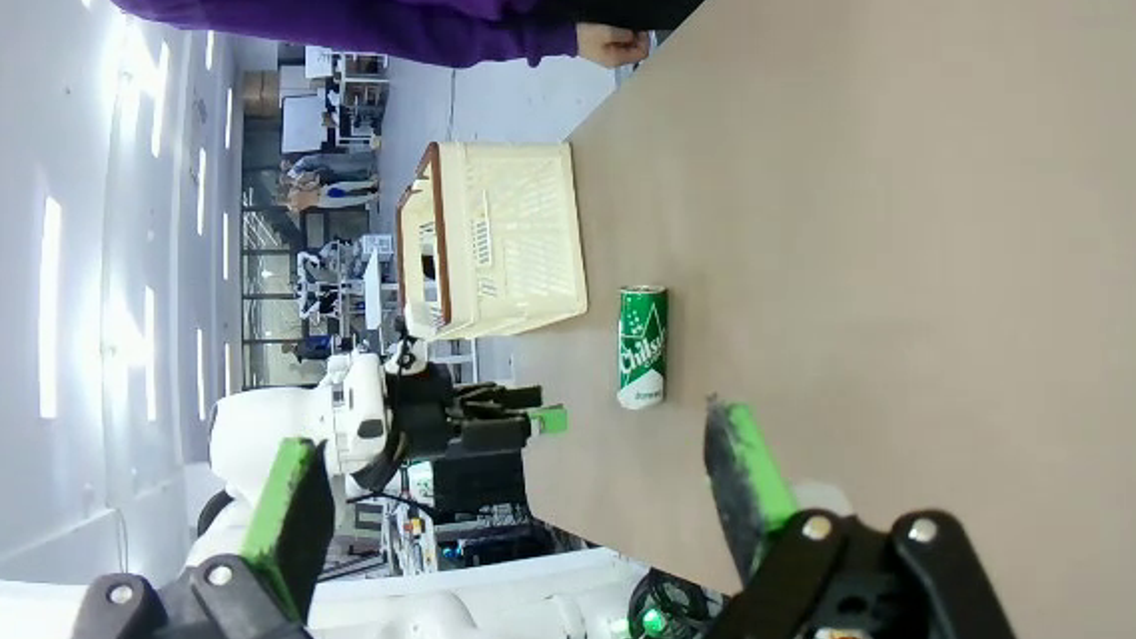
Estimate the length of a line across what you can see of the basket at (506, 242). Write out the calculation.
Physical span ≈ 23.5 cm
Edge pixels: (477, 144), (499, 337)
Span in pixels = √((499 - 477)² + (337 - 144)²) = 194 px
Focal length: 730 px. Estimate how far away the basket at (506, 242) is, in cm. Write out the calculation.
Distance from the camera = focal length · physical span / span in pixels = 730 · 23.5 / 194 = 88.4 cm
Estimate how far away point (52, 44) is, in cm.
283.4
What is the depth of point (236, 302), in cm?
485.2
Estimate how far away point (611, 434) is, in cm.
88.9
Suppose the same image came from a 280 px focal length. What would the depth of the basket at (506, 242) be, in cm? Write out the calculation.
Distance from the camera = focal length · physical span / span in pixels = 280 · 23.5 / 194 = 33.9 cm
